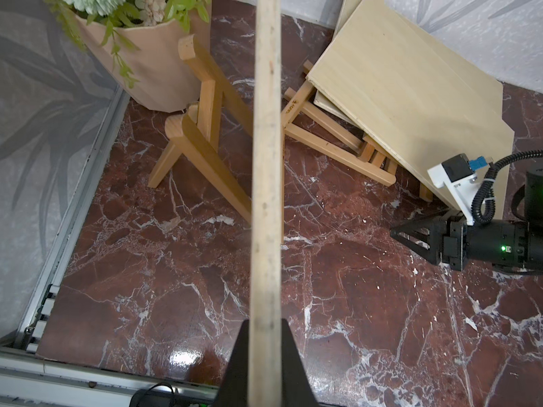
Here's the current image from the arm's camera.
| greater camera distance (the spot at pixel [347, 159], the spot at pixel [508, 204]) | spot at pixel [508, 204] |
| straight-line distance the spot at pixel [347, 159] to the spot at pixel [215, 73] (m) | 0.295 |
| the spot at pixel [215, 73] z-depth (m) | 0.229 |
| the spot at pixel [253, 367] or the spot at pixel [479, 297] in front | spot at pixel [253, 367] |
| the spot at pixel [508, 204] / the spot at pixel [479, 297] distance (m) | 0.213 |
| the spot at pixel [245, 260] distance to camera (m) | 0.391 |
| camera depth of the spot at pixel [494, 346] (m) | 0.436 |
